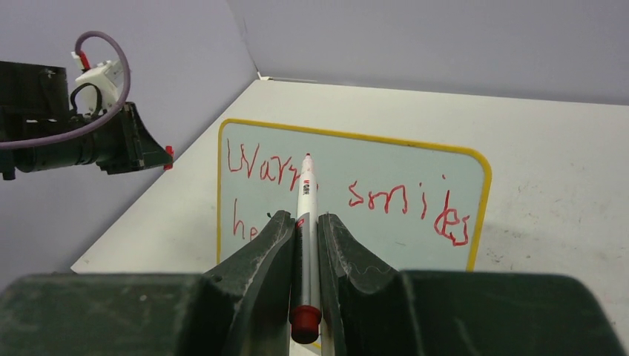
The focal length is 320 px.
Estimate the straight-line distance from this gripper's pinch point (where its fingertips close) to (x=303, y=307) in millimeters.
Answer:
58

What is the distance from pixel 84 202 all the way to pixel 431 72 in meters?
0.82

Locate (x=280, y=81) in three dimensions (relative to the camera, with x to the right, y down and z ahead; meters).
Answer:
(-0.097, -0.289, 0.973)

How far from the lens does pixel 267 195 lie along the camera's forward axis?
422mm

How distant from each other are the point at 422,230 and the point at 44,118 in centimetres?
42.3

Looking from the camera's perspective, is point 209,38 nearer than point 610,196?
No

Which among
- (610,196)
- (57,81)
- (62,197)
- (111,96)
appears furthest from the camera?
(62,197)

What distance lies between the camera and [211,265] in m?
0.57

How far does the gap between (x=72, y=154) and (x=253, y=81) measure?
714mm

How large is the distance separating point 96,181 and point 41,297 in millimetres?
815

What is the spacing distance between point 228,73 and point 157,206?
0.44 metres

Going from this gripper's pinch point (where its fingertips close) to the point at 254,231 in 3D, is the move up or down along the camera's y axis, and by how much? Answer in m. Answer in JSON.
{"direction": "down", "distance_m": 0.056}

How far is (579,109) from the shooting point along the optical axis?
1.909 ft

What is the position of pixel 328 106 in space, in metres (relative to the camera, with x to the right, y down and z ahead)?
(0.042, -0.177, 0.811)

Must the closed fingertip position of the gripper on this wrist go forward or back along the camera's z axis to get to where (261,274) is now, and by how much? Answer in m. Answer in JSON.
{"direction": "back", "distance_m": 0.076}

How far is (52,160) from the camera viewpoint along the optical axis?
367mm

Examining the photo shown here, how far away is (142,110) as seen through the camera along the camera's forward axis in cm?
76.2

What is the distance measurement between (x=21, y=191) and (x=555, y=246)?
35.46 inches

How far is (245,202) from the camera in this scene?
44.7cm

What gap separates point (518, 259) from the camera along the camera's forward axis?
43.5 cm

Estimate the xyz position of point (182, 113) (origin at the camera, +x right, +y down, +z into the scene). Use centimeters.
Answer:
(-34.2, -16.9, 85.0)

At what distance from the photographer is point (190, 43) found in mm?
827

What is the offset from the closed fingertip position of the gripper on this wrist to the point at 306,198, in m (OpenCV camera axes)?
(0.000, -0.008, 0.012)

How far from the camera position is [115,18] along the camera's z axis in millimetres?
670

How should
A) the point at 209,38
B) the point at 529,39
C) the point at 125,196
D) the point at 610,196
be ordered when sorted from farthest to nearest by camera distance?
the point at 209,38
the point at 125,196
the point at 529,39
the point at 610,196

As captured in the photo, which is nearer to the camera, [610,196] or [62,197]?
[610,196]

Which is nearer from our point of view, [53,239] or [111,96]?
[111,96]
